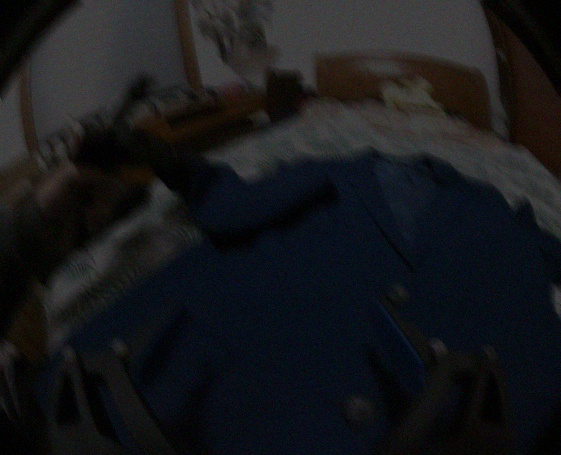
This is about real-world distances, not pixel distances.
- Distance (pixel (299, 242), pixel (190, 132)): 47.6 inches
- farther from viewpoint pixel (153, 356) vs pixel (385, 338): Pixel (385, 338)
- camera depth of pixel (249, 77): 67.1 inches
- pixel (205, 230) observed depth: 12.9 inches
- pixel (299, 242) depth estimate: 10.4 inches
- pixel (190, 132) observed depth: 44.5 inches
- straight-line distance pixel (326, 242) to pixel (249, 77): 83.9 inches
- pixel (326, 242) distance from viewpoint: 10.2 inches
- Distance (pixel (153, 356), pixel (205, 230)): 10.6 inches
